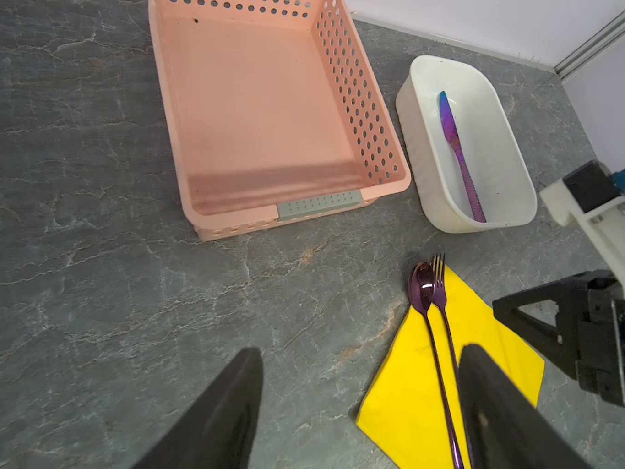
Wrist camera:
The knife near (x=458, y=147) vs. the white tub near (x=421, y=185): which is closer to the gripper fingertips?
Answer: white tub
what move in the camera's directions, left/right, up/down and forward/back, gets the pink perforated basket near (x=348, y=76) to where the knife near (x=458, y=147) is? I need it in mm.
Answer: 169 to the right, 72 down, 90 forward
